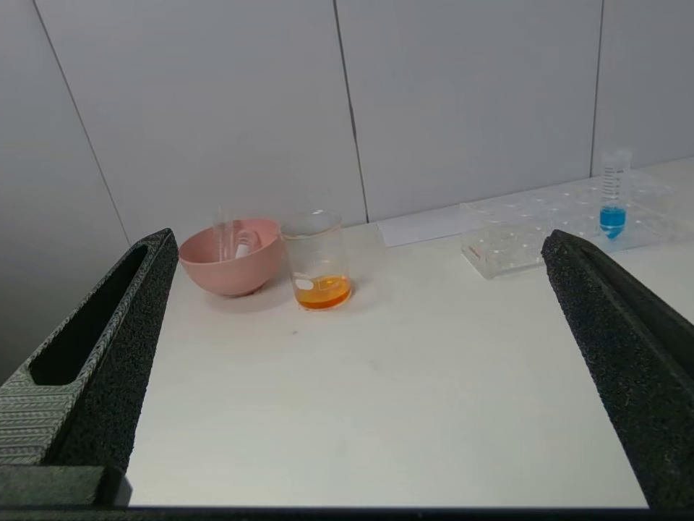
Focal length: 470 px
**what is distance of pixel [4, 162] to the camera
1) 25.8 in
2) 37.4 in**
1)

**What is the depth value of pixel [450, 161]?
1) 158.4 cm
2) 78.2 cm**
2)

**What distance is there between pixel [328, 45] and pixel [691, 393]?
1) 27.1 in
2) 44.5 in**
1)

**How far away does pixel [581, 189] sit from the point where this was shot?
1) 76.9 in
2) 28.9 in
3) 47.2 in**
2)

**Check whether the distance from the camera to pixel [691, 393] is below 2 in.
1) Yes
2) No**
2)

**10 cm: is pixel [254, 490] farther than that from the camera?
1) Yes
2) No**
1)

